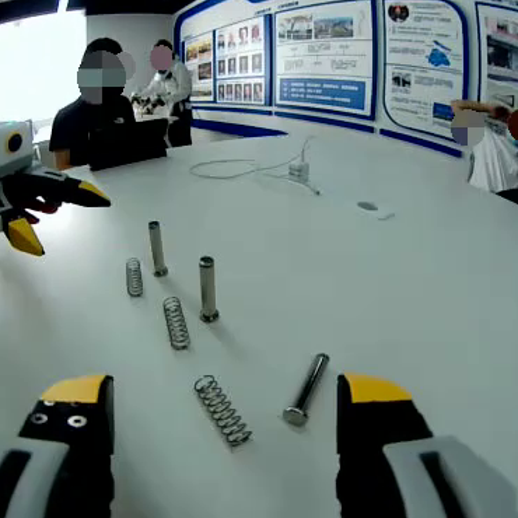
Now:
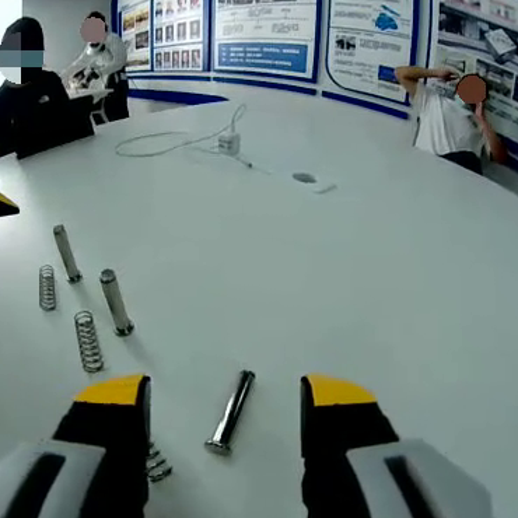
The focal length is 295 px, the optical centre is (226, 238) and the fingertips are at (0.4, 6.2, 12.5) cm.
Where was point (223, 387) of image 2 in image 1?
[299, 368]
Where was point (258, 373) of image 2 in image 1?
[331, 357]
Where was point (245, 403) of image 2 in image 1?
[318, 382]
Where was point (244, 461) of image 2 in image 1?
[314, 432]
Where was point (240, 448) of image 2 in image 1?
[312, 420]
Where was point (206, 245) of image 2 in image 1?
[282, 255]
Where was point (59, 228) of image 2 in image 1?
[153, 224]
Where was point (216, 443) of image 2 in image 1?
[295, 410]
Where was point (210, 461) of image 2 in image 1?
[284, 429]
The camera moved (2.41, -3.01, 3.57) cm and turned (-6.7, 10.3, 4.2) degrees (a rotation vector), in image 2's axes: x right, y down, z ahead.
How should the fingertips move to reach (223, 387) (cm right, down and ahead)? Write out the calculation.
In image 1: (299, 368)
Lens distortion: large, but it mostly cancels out here
With the camera's turn undone = (299, 368) rotated by (6.7, -10.3, -4.2) degrees = (250, 322)
Disparity in y = 322 - 387 = -65 px
Pixels from centre = 322 - 238 = 84 px
Depth = (focal length * move down - pixels from centre * move ahead) / disparity = (295 * (-3.01) - 84 * 3.57) / (-65) = (-887.95 - 299.88) / (-65) = -1187.83 / (-65) = 18.3 cm
Right of the camera ~ -0.2 cm
Down from the camera ~ 10.1 cm
Offset = (right, down, depth) - fingertips = (-0.2, 10.1, 18.3) - (0.4, 6.2, 12.5) = (-0.6, 3.9, 5.8) cm
Between the fingers? no
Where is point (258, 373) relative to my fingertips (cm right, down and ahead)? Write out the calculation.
In image 1: (331, 357)
Lens distortion: large, but it mostly cancels out here
With the camera's turn undone = (331, 357) rotated by (6.7, -10.3, -4.2) degrees = (278, 309)
Disparity in y = 309 - 373 = -64 px
Pixels from centre = 309 - 238 = 71 px
Depth = (focal length * move down - pixels from centre * move ahead) / disparity = (295 * (-3.01) - 71 * 3.57) / (-64) = (-887.95 - 253.47) / (-64) = -1141.42 / (-64) = 17.8 cm
Right of the camera ~ 2.1 cm
Down from the camera ~ 8.8 cm
Offset = (right, down, depth) - fingertips = (2.1, 8.8, 17.8) - (0.4, 6.2, 12.5) = (1.7, 2.6, 5.3) cm
Between the fingers? no
